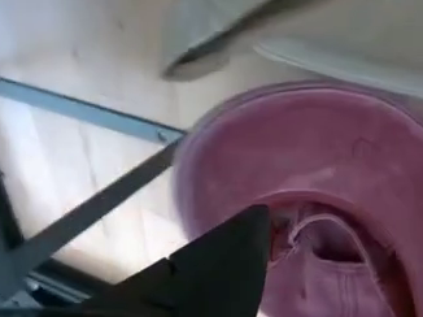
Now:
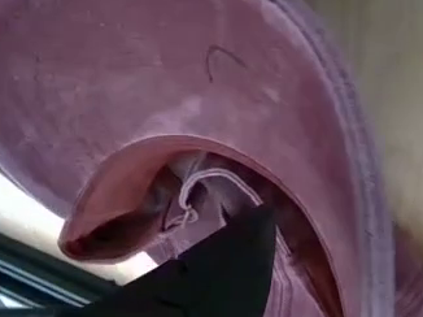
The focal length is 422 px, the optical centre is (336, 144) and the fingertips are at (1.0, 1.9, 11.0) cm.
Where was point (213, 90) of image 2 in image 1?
[347, 164]
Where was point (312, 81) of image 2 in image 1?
out of view
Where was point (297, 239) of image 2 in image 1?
[381, 264]
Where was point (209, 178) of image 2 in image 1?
[318, 221]
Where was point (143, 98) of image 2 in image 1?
[293, 166]
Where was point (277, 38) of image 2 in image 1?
[413, 139]
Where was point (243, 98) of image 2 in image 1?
[368, 169]
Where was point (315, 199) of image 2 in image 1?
[411, 235]
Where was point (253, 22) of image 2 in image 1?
[397, 129]
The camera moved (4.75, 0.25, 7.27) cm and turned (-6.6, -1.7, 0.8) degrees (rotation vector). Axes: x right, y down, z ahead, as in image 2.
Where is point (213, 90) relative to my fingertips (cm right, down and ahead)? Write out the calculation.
Same point in image 1: (347, 164)
Lens distortion: small
With the camera's turn undone = (347, 164) rotated by (6.6, 1.7, -0.8) degrees = (360, 115)
Parallax in x = 360 - 213 = 147 px
Pixels from centre = 360 - 336 = 24 px
Depth = (focal length * move right - pixels from centre * move ahead) / parallax = (422 * 4.75 - 24 * 7.27) / 147 = (2004.5 - 174.48) / 147 = 1830.02 / 147 = 12.4 cm
Right of the camera = (x - centre x) * depth / focal length = (213 - 336) * 12.4 / 422 = -3.6 cm
Down from the camera = (y - centre y) * depth / focal length = (90 - 144) * 12.4 / 422 = -1.6 cm
Offset = (right, down, depth) - fingertips = (-3.6, -1.6, 12.4) - (1.0, 1.9, 11.0) = (-4.6, -3.5, 1.4) cm
Is that point where the fingertips would close? no
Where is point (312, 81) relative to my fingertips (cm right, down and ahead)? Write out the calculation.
Same point in image 1: out of view, so can't triangulate
Depth by eye: about 9.3 cm
Right of the camera = (x - centre x) * depth / focal length = (312 - 336) * 9.3 / 422 = -0.5 cm
Down from the camera = (y - centre y) * depth / focal length = (81 - 144) * 9.3 / 422 = -1.4 cm
Offset = (right, down, depth) - fingertips = (-0.5, -1.4, 9.3) - (1.0, 1.9, 11.0) = (-1.5, -3.3, -1.7) cm
Is that point where the fingertips would close? no
